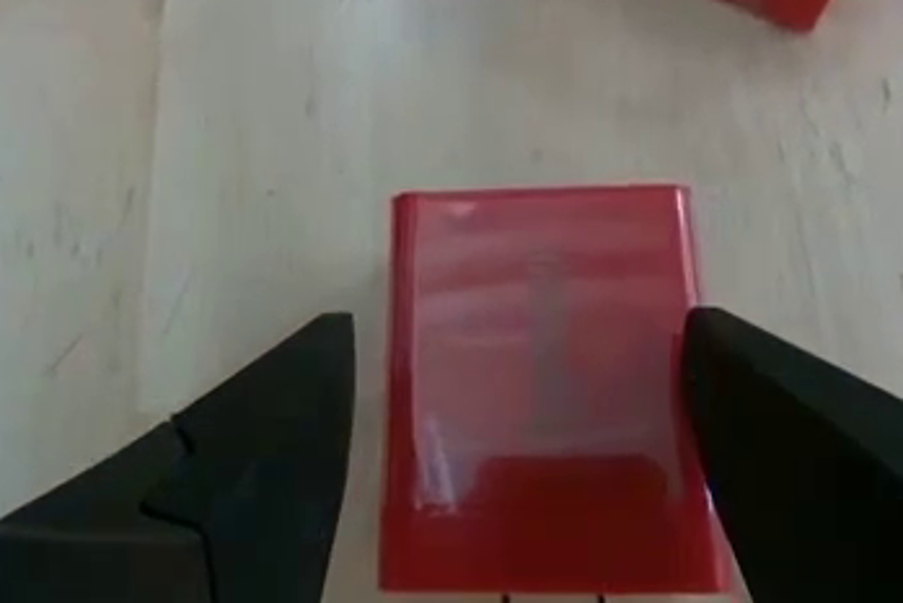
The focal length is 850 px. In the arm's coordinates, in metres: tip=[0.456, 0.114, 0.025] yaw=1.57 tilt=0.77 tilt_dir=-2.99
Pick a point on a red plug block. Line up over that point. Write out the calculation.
Red plug block: at (539, 389)
Spot straight below the gripper: (549, 383)
Error right in the picture: about -0.002 m
Error up in the picture: about -0.001 m
Picture right, in the arm's axes = (cos(yaw), sin(yaw)) = (cos(1.57), sin(1.57)) = (0.001, 1.000)
Picture up, in the arm's axes = (-sin(yaw), cos(yaw)) = (-1.000, 0.001)
Move = error right * picture right + error up * picture up = -0.002 * (0.001, 1.000) + (-0.001) * (-1.000, 0.001) = (0.001, -0.002) m
Target = tip + move = (0.456, 0.114) + (0.001, -0.002) = (0.457, 0.112) m
Distance to move = sqrt(0.001^2 + (-0.002)^2) = 0.002 m
Lined up already (within 0.02 m)? 0.002 < 0.02, so yes
